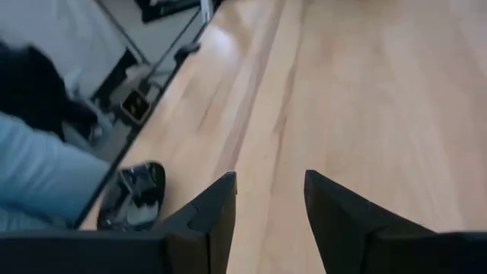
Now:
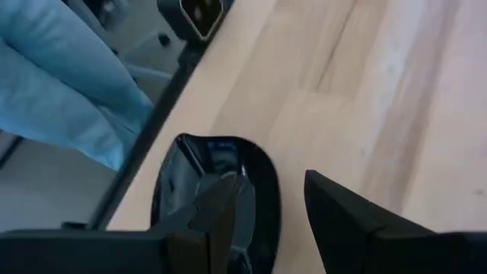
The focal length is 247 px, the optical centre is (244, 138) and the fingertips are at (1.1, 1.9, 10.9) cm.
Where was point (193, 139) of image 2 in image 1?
[129, 171]
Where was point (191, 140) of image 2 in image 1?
[127, 172]
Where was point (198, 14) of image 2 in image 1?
[133, 109]
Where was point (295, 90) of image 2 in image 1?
[186, 138]
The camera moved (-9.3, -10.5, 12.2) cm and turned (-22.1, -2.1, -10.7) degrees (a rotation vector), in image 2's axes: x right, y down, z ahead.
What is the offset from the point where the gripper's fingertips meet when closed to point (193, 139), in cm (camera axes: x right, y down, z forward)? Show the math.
In image 1: (129, 171)
Lens distortion: small
With the camera's turn undone = (129, 171) rotated by (22.1, 2.1, 10.7) degrees = (140, 53)
Disparity in y = 53 - 139 = -86 px
Pixels from centre = 53 - 138 = -85 px
Depth = (focal length * move down - pixels from centre * move ahead) / disparity = (247 * (-10.5) - (-85) * 12.2) / (-86) = (-2593.5 - (-1037)) / (-86) = -1556.5 / (-86) = 18.1 cm
Right of the camera = (x - centre x) * depth / focal length = (193 - 244) * 18.1 / 247 = -3.7 cm
Down from the camera = (y - centre y) * depth / focal length = (139 - 138) * 18.1 / 247 = 0.1 cm
Offset = (right, down, depth) - fingertips = (-3.7, 0.1, 18.1) - (1.1, 1.9, 10.9) = (-4.8, -1.8, 7.2) cm
Between the fingers? no
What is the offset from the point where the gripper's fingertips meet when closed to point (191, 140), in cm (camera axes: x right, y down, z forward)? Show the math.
In image 1: (127, 172)
Lens distortion: small
With the camera's turn undone = (127, 172) rotated by (22.1, 2.1, 10.7) degrees = (138, 54)
Disparity in y = 54 - 140 = -86 px
Pixels from centre = 54 - 138 = -84 px
Depth = (focal length * move down - pixels from centre * move ahead) / disparity = (247 * (-10.5) - (-84) * 12.2) / (-86) = (-2593.5 - (-1024.8)) / (-86) = -1568.7 / (-86) = 18.2 cm
Right of the camera = (x - centre x) * depth / focal length = (191 - 244) * 18.2 / 247 = -3.9 cm
Down from the camera = (y - centre y) * depth / focal length = (140 - 138) * 18.2 / 247 = 0.1 cm
Offset = (right, down, depth) - fingertips = (-3.9, 0.1, 18.2) - (1.1, 1.9, 10.9) = (-5.0, -1.8, 7.3) cm
Between the fingers? no
